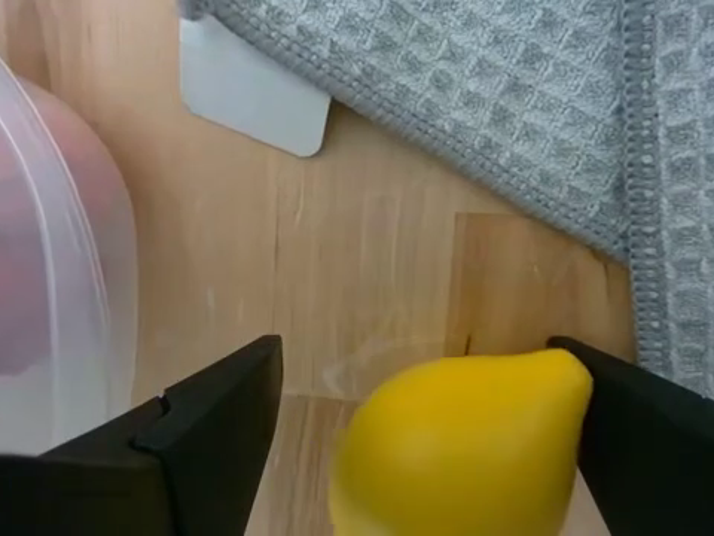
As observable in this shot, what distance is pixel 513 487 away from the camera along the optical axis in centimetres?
8.0

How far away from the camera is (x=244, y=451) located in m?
0.08

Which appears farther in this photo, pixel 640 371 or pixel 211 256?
pixel 211 256

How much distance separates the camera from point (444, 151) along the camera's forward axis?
0.10 metres

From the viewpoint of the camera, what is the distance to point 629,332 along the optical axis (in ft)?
0.34

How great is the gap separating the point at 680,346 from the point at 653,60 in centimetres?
5.9

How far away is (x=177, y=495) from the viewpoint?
0.06 m

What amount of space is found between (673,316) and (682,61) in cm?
5.1

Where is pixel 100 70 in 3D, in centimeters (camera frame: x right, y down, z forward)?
(-6.1, -4.7, 11.6)

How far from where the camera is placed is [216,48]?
0.11 metres

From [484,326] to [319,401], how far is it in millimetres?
45

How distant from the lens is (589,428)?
87 mm

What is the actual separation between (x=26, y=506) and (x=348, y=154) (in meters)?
0.09

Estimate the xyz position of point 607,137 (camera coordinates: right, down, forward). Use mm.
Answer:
(51, -27, 97)

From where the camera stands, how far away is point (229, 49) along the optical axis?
105mm

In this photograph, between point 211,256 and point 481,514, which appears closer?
point 481,514

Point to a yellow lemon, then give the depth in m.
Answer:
[466,438], 0.081 m
